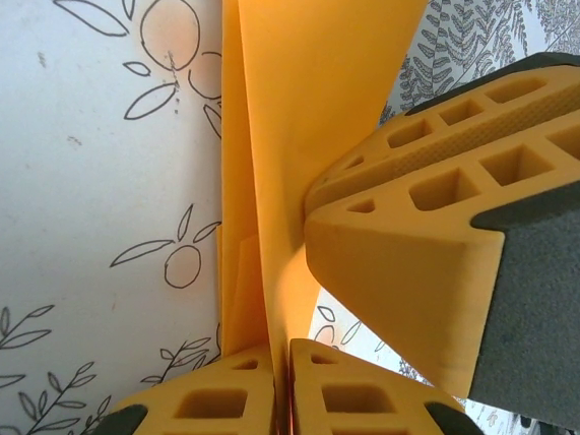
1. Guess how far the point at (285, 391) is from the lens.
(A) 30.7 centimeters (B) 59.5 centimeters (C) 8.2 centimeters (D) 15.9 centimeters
C
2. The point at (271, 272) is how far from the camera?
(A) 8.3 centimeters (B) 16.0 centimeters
A
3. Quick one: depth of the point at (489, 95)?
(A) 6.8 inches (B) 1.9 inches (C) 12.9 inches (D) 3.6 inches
D
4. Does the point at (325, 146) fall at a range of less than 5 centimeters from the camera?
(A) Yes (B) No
B
